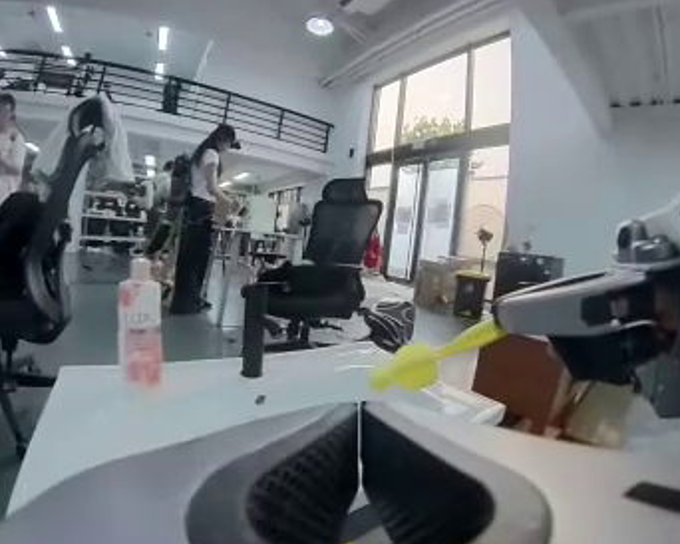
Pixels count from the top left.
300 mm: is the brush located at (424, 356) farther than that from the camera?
no
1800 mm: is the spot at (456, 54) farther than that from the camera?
yes
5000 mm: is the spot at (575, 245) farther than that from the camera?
no
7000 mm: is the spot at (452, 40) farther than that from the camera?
no
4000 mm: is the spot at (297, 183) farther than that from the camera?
yes
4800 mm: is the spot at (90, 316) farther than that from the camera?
no
